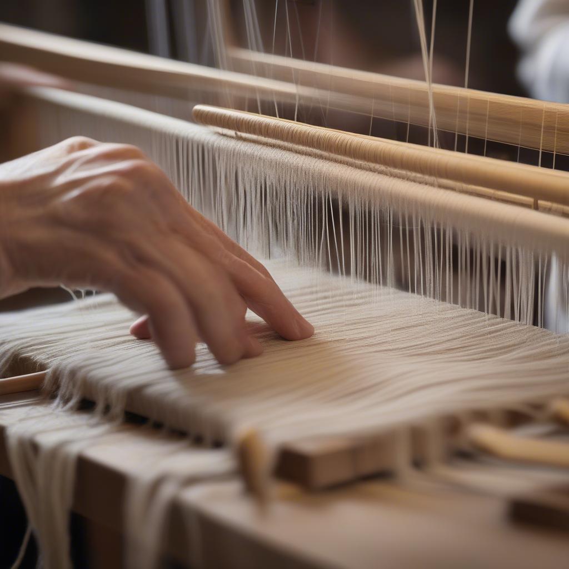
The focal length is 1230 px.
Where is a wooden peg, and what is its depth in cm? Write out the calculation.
Pixel: (254, 465)
Edge pixels: (246, 430), (262, 507)
Size in the image = √((262 − 246)² + (507 − 430)²) = 79 px
True size ≈ 4.8 cm
Depth = focal length × true size / size in the image = 1230 × 4.8 / 79 = 74.7 cm
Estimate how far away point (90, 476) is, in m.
0.812
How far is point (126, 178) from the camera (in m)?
0.888
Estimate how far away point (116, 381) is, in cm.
89.9
